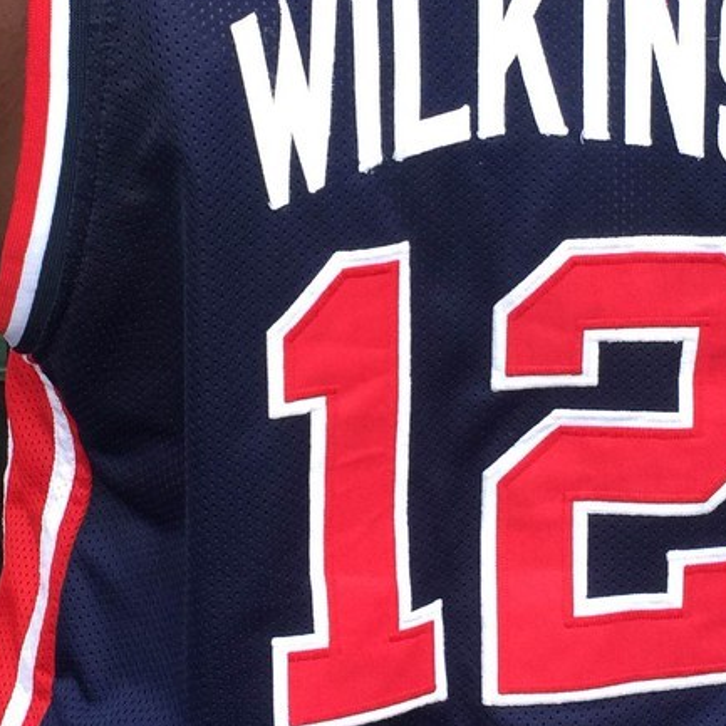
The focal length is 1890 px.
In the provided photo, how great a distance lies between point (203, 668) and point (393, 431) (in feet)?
0.63

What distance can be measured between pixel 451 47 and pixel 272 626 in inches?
14.9

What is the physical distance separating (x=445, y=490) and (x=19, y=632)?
0.31 metres

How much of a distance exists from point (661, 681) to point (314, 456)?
293 millimetres

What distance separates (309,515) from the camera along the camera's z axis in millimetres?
1173

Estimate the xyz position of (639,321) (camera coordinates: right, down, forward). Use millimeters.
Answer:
(170, -26, 1166)

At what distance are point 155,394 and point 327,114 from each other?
20cm

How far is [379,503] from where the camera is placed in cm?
119

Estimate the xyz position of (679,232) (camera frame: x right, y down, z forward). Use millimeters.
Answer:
(193, -80, 1151)

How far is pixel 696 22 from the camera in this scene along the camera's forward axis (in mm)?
1109

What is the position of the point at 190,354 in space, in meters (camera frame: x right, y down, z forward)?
(-0.10, -0.01, 1.12)

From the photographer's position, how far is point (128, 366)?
113 centimetres

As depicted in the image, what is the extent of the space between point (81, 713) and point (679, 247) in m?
0.49

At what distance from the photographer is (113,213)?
107 cm

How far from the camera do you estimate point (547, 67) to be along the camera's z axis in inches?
43.7

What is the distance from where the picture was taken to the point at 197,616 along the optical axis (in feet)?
3.91

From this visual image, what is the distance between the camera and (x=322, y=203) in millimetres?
1100

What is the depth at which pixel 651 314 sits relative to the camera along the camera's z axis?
1.17 m
